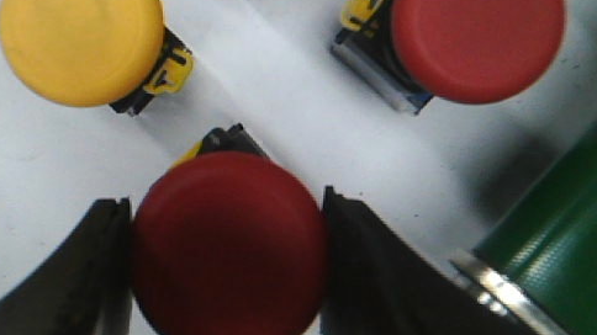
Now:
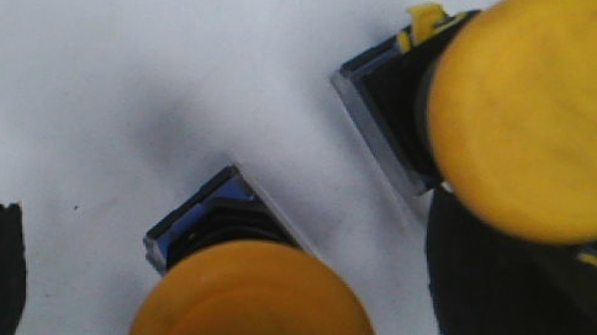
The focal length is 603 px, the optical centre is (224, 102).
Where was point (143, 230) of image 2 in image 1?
hidden
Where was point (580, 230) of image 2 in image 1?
out of view
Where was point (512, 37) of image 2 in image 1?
out of view
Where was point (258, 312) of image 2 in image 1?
out of view
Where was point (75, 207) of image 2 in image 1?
hidden
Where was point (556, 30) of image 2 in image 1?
out of view
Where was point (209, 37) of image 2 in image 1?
out of view
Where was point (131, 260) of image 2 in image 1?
hidden
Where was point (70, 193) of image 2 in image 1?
hidden
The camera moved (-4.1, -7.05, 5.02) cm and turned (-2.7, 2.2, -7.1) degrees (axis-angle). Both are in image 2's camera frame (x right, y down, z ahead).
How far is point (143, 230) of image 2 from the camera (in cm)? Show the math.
Same point in image 1: hidden, so can't triangulate
Depth by eye ≈ 16.3 cm
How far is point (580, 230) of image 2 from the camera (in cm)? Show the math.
Same point in image 1: out of view, so can't triangulate
Depth by eye ≈ 8.9 cm
